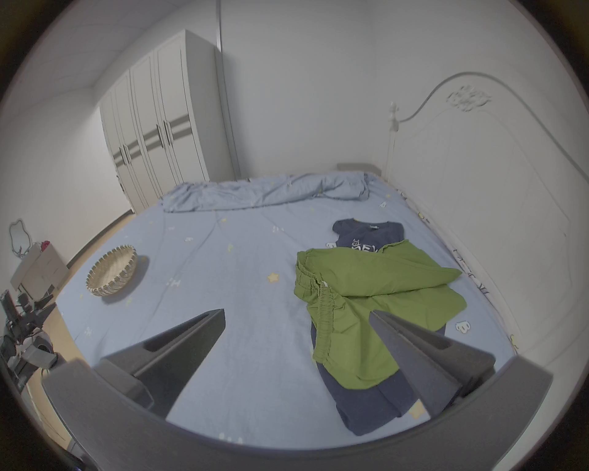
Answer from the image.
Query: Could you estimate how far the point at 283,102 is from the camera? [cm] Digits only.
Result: 128.4
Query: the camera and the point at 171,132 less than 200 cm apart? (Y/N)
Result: Y
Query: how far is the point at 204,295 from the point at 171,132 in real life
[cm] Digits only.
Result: 155.2
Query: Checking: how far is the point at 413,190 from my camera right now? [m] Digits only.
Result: 0.739
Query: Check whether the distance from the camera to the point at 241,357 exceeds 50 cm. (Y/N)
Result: N
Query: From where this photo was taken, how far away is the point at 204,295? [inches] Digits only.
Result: 15.1
